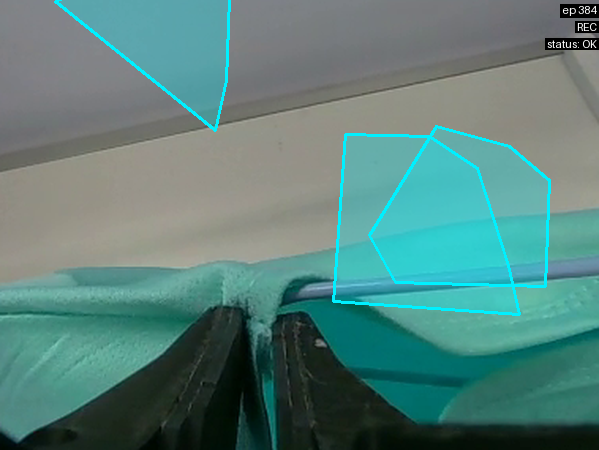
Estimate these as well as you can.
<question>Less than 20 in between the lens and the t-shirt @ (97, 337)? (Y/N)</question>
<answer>Y.</answer>
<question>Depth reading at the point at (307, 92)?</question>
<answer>28.1 in.</answer>
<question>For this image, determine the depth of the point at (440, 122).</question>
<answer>26.9 in.</answer>
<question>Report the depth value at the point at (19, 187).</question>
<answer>25.3 in.</answer>
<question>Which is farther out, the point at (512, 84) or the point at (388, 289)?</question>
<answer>The point at (512, 84).</answer>
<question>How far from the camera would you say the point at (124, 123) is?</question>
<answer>27.4 in.</answer>
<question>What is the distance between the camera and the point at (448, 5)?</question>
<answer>26.5 in.</answer>
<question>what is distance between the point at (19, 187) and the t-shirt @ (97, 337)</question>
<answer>21.5 in.</answer>
